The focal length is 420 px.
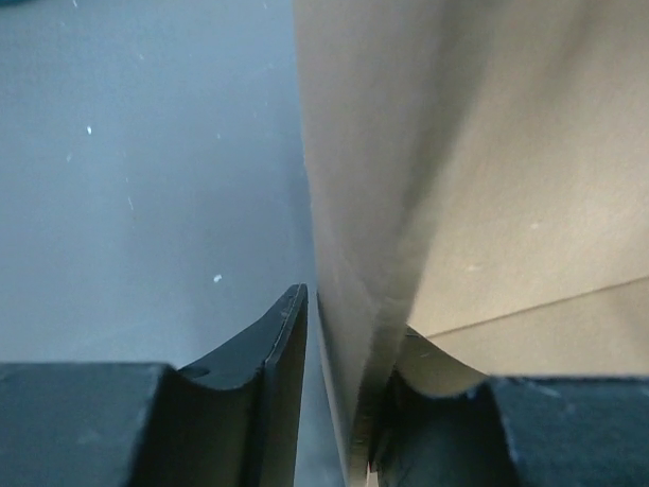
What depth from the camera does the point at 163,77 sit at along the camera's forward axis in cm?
23.1

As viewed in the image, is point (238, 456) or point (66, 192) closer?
point (238, 456)

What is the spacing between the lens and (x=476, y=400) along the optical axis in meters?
0.033

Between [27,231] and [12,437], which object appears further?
[27,231]

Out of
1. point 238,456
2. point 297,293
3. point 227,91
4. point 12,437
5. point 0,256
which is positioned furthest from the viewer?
point 227,91

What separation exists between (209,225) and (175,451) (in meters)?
0.182

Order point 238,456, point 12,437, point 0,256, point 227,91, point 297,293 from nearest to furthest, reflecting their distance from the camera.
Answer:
point 12,437 < point 238,456 < point 297,293 < point 0,256 < point 227,91

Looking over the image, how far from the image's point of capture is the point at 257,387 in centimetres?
6.3

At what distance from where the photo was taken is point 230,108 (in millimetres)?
230

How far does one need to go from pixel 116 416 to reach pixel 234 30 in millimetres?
257

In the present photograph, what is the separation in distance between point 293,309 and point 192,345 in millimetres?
99

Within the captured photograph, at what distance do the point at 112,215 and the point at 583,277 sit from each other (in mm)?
240

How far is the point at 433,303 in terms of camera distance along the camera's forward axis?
0.188m

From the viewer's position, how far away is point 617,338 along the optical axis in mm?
213

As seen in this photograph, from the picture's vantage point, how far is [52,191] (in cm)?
20.8

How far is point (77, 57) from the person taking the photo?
0.229 meters

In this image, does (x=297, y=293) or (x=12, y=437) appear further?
(x=297, y=293)

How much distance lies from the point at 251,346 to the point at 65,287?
0.495 ft

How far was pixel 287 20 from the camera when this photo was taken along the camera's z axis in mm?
249

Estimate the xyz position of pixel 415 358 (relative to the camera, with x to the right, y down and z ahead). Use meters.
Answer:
(0.018, 0.023, 0.083)

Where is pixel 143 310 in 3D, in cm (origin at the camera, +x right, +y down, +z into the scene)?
(-8.6, 3.2, 19.6)

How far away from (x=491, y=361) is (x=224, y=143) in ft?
0.584

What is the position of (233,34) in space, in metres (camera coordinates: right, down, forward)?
(-0.054, -0.123, 0.243)
